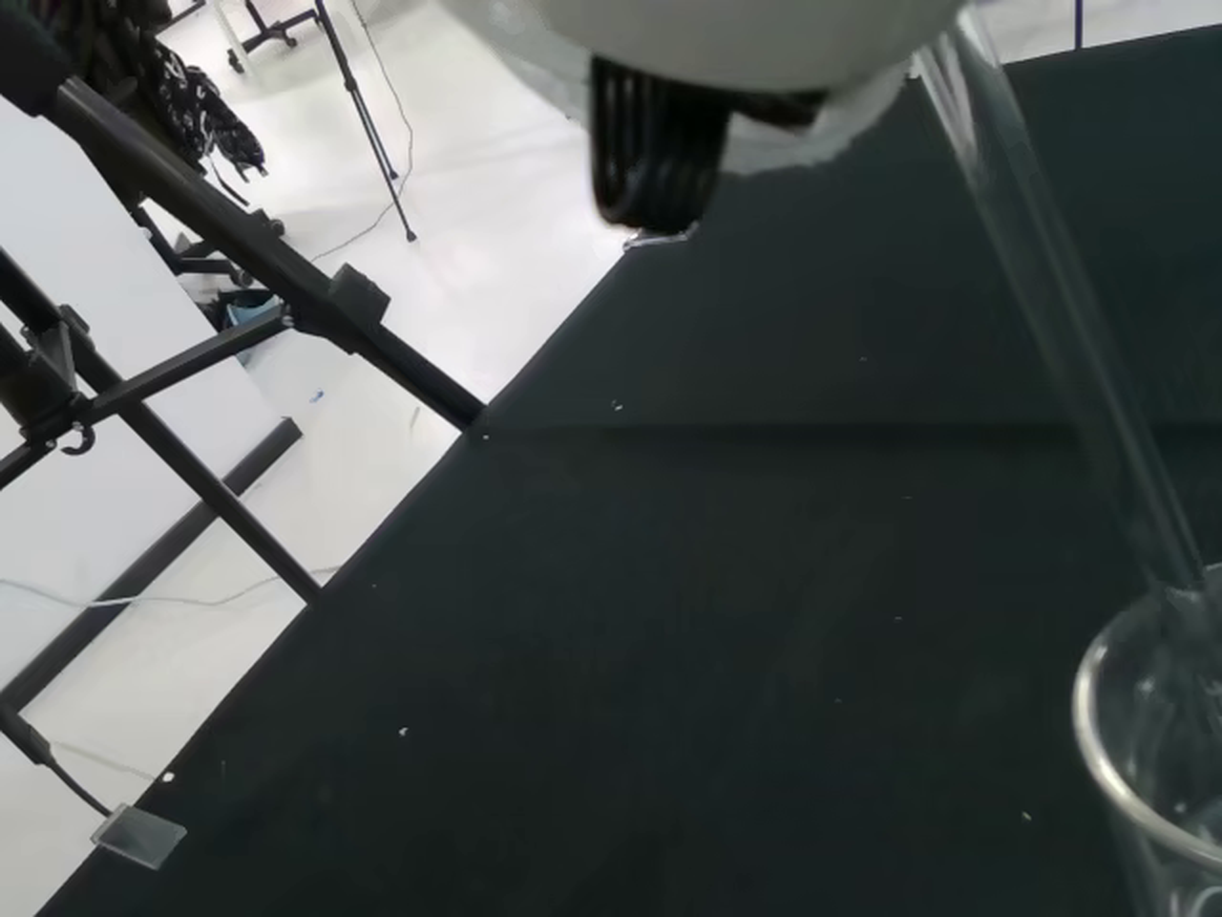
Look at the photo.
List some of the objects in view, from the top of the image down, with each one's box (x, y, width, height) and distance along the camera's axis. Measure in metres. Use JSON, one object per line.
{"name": "black tripod", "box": [0, 6, 483, 806], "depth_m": 0.638}
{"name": "clear glass beaker", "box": [1073, 598, 149, 319], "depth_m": 0.224}

